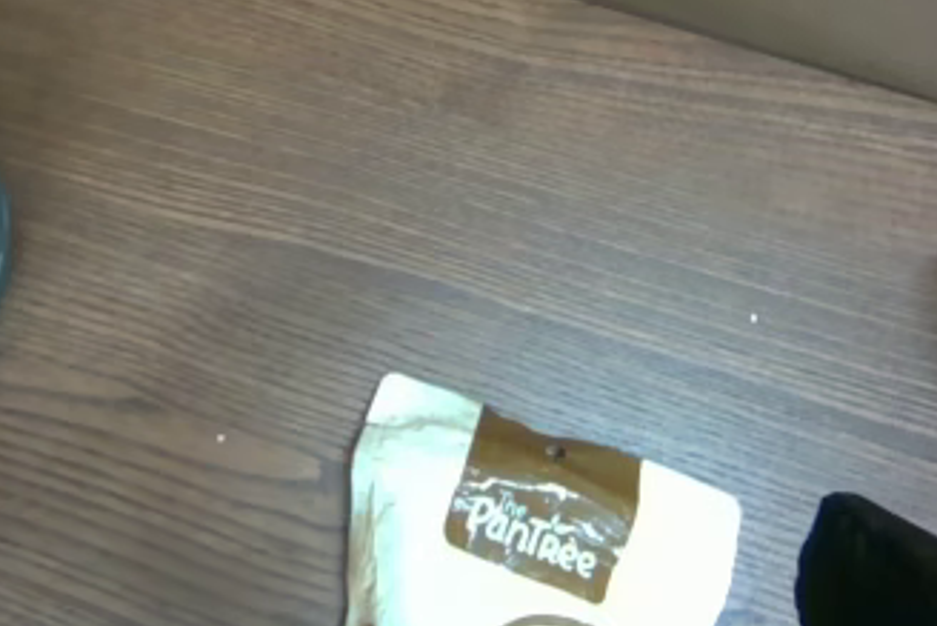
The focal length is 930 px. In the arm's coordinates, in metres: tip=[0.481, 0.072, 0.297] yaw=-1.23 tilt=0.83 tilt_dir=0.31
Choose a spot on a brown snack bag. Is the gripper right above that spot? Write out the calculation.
Brown snack bag: pixel (544, 550)
Going straight down, the gripper lands at: (317, 566)
Gap right in the picture ≈ 0.087 m
Gap up in the picture ≈ 0.006 m
Picture right, in the arm's axes = (cos(yaw), sin(yaw)) = (cos(-1.23), sin(-1.23)) = (0.334, -0.942)
Picture up, in the arm's axes = (-sin(yaw), cos(yaw)) = (0.942, 0.334)
Move = gap right × picture right + gap up × picture up = 0.087 × (0.334, -0.942) + 0.006 × (0.942, 0.334) = (0.035, -0.080) m
Goal = tip + move = (0.481, 0.072) + (0.035, -0.080) = (0.516, -0.008) m
Distance to move = √(0.035² + (-0.080)²) = 0.087 m
Lined up (within 0.02 m)? 0.087 ≥ 0.02, so no
